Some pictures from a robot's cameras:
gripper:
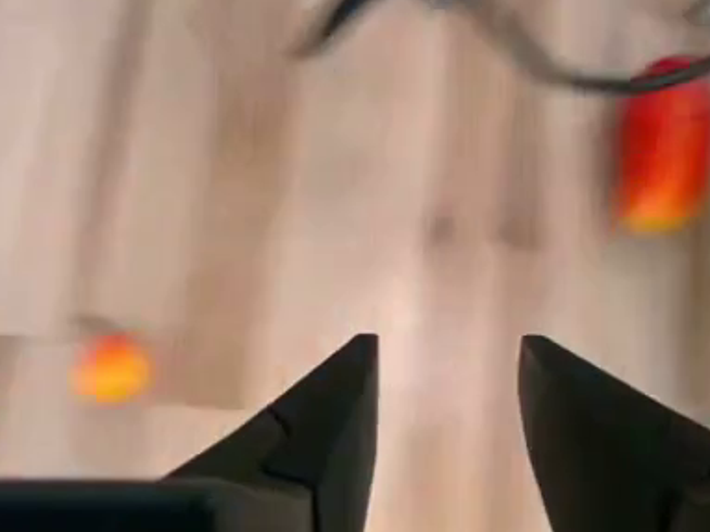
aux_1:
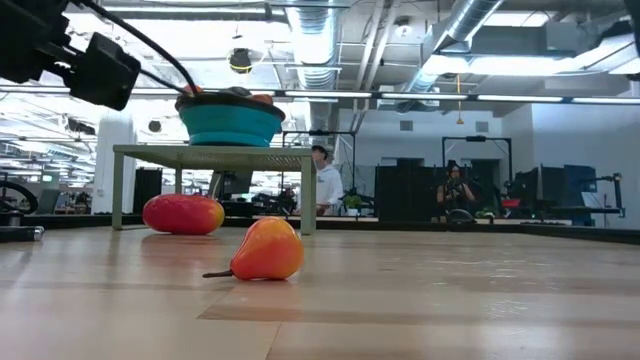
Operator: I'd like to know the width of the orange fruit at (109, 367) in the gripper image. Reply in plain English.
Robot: The orange fruit at (109, 367) in the gripper image: about 0.037 m.
